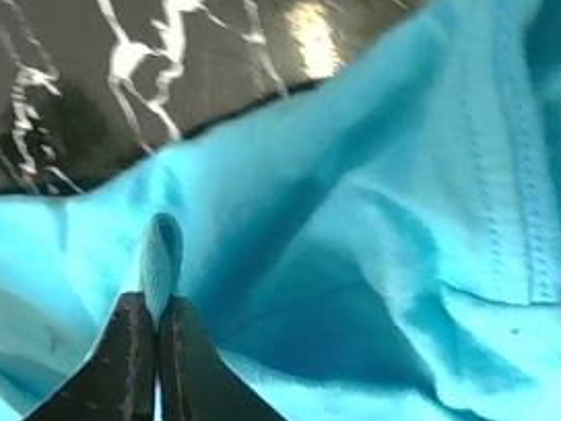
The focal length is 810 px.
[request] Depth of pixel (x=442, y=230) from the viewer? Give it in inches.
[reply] around 5.9 in
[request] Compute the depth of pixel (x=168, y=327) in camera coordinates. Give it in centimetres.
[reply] around 12.2 cm
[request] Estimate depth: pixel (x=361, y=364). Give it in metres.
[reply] around 0.192 m
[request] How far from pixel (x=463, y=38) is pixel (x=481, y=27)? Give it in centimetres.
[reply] around 0.4 cm
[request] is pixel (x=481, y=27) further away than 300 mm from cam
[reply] no
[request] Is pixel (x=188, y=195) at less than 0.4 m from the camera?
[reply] yes
